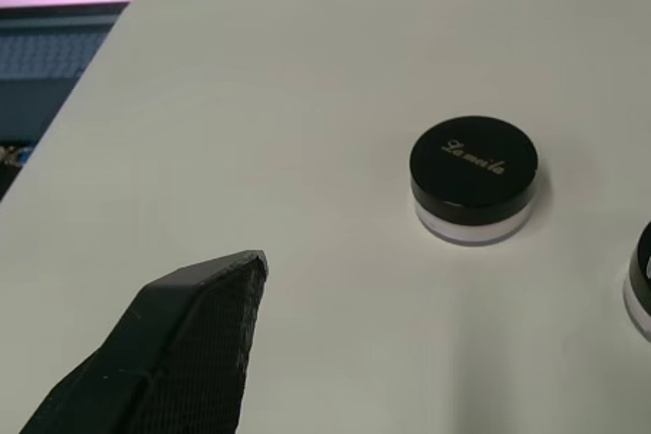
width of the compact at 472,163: 48 mm
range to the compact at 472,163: 231 mm
